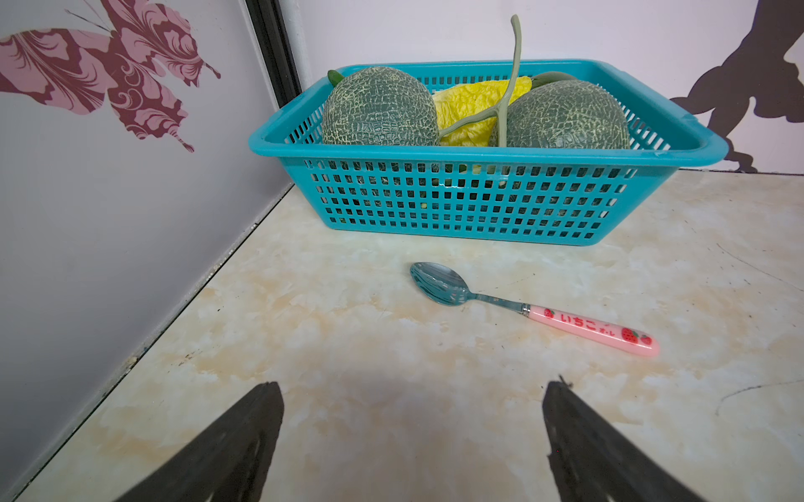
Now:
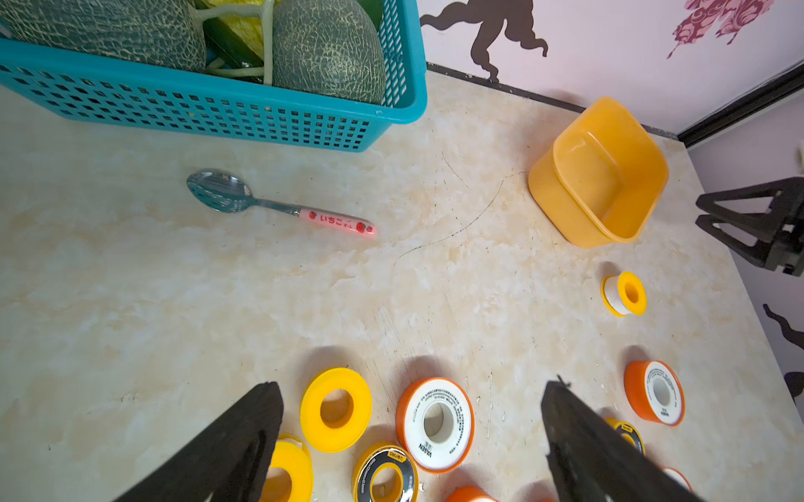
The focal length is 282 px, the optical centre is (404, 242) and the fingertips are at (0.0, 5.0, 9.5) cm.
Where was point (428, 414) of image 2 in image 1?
out of view
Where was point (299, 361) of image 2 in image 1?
out of view
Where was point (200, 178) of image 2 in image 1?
[422, 265]
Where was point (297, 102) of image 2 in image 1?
[542, 155]
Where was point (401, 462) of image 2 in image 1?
out of view
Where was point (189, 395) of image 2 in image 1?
out of view
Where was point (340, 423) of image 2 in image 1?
out of view
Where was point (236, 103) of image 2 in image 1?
[475, 168]
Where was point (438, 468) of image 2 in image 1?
out of view
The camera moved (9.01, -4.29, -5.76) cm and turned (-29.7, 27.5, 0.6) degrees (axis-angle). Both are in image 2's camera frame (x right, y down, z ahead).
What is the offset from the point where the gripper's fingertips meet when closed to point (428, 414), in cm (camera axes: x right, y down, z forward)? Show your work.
Same point in image 1: out of view, so can't triangulate
Depth ~ 27.5 cm
Right of the camera ~ 2.3 cm
Down from the camera ~ 15.8 cm
Offset = (right, down, depth) - fingertips = (2.3, 15.8, 27.5) - (0.0, 5.0, 9.5) = (2.3, 10.8, 18.0) cm
Would closing now pinch that exact spot? no
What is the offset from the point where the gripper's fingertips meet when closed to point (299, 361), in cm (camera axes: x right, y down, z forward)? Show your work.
Same point in image 1: out of view, so can't triangulate
Depth ~ 25.0 cm
Right of the camera ~ -9.3 cm
Down from the camera ~ 9.9 cm
Offset = (right, down, depth) - fingertips = (-9.3, 9.9, 25.0) - (0.0, 5.0, 9.5) = (-9.3, 4.9, 15.5) cm
Would closing now pinch that exact spot? no
